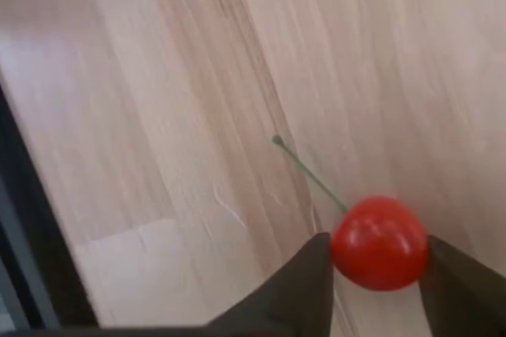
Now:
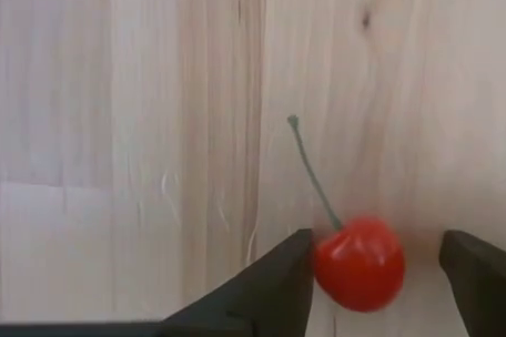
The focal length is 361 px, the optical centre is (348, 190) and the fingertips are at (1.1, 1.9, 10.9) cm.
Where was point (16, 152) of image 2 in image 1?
[89, 213]
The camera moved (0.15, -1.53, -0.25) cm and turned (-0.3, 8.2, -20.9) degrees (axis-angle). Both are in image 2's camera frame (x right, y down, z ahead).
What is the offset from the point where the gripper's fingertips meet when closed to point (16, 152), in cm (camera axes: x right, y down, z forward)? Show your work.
Same point in image 1: (89, 213)
Lens distortion: small
Without the rotation = (89, 213) rotated by (0.3, -8.2, 20.9) degrees = (13, 98)
Disparity in y = 98 - 152 = -54 px
Pixels from centre = 98 - 190 = -92 px
Depth = (focal length * move down - pixels from centre * move ahead) / disparity = (361 * (-1.53) - (-92) * (-0.25)) / (-54) = (-552.33 - 23) / (-54) = -575.33 / (-54) = 10.7 cm
Right of the camera: about -10.0 cm
Down from the camera: about -1.1 cm
From the fingertips = (right, down, depth) - fingertips = (-10.0, -1.1, 10.7) - (1.1, 1.9, 10.9) = (-11.1, -3.0, -0.2) cm
Between the fingers? no
